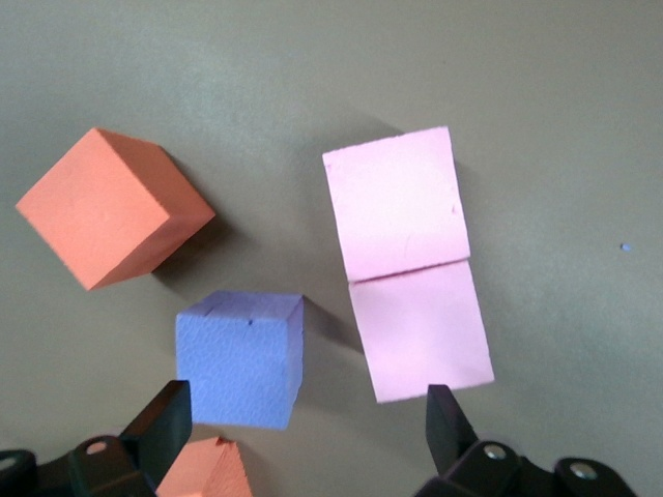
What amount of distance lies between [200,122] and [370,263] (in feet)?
0.480

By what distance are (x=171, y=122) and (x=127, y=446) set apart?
20.4cm

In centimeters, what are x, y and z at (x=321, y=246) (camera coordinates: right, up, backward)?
(-0.8, 0.4, -25.7)

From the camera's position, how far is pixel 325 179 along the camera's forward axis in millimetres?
251

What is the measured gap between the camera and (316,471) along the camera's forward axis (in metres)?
0.276

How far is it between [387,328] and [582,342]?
14.1 cm

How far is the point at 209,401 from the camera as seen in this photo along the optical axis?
0.211m

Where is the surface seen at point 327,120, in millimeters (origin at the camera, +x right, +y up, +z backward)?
(-4, 81, -246)

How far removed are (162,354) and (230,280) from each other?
7.3cm

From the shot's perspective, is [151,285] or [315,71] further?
[151,285]

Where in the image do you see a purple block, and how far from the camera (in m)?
(240,357), 0.207 m

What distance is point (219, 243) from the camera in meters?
0.262

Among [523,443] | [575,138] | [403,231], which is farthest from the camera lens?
[523,443]

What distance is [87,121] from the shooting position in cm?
25.9

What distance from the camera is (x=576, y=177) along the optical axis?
0.782 ft

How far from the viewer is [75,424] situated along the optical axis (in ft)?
0.941

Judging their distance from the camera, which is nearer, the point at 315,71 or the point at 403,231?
the point at 403,231

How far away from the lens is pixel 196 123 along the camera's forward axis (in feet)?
0.831

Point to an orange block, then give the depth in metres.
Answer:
(112, 207), 0.203 metres
